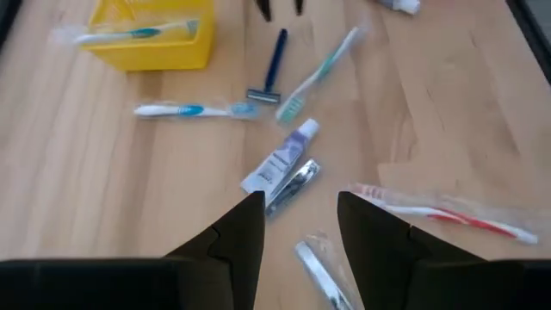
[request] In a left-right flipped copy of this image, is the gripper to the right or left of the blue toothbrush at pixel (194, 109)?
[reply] left
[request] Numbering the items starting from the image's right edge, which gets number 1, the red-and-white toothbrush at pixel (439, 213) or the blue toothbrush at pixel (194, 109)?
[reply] the red-and-white toothbrush
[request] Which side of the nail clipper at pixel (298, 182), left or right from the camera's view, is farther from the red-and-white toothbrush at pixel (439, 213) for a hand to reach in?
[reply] left
